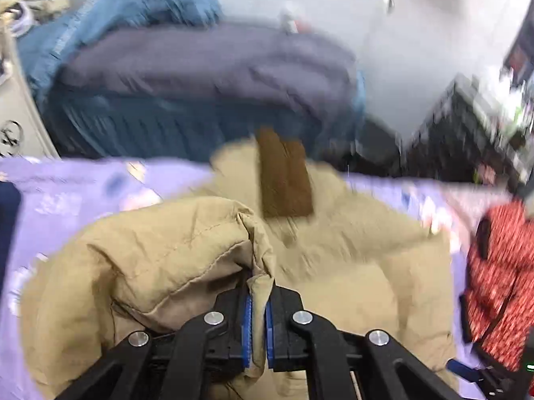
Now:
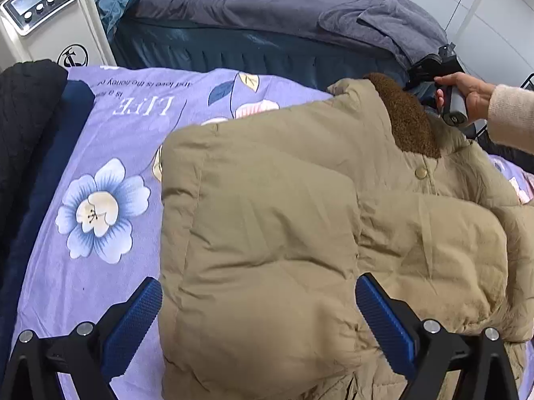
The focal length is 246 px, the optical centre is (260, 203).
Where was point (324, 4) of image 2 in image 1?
[226, 62]
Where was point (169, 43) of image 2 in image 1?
[95, 111]
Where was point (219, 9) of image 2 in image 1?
[131, 78]
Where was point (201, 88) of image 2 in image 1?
[99, 184]
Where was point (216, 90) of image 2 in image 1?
[110, 185]
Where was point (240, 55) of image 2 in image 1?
[155, 121]
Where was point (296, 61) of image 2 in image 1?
[202, 124]
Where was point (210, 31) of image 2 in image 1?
[127, 100]
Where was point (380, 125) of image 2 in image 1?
[244, 202]
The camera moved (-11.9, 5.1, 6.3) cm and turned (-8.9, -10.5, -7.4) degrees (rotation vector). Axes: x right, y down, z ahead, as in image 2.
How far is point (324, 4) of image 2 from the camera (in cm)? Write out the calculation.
Same point in image 1: (226, 62)
Lens distortion: too large to triangulate
Depth ≈ 51.7 cm
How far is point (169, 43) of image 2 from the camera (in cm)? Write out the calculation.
Same point in image 1: (95, 111)
Lens distortion: too large to triangulate
Depth ≈ 80.4 cm
